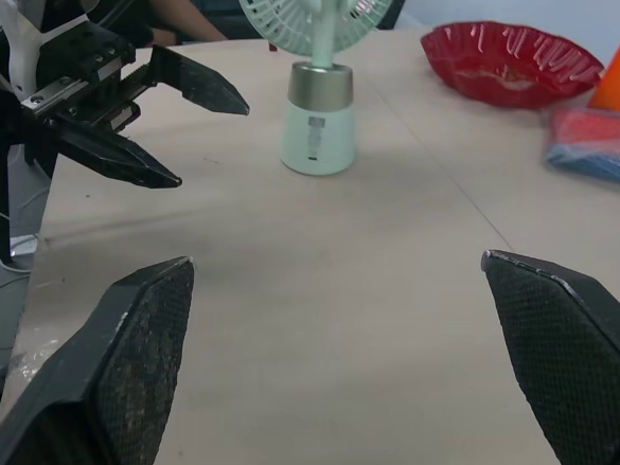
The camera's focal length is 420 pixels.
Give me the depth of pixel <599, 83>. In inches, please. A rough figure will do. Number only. 20
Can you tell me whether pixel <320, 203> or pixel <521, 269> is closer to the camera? pixel <521, 269>
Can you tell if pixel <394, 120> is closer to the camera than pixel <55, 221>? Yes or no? no
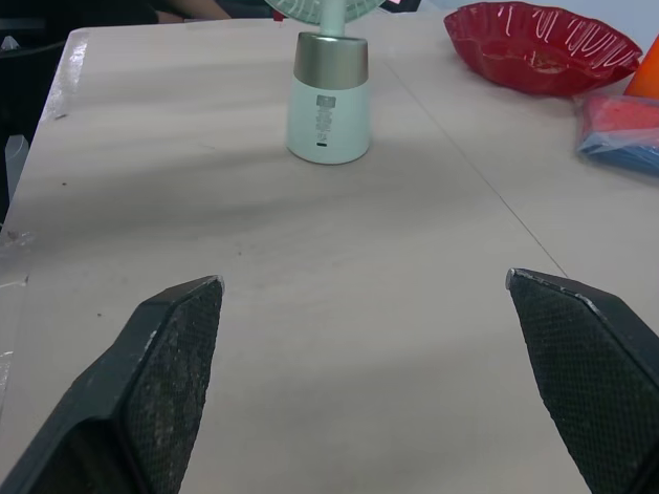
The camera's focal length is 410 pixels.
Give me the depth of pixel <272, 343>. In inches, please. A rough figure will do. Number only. 9
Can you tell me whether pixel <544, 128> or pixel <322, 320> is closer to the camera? pixel <322, 320>
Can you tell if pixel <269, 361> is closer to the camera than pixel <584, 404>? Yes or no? no
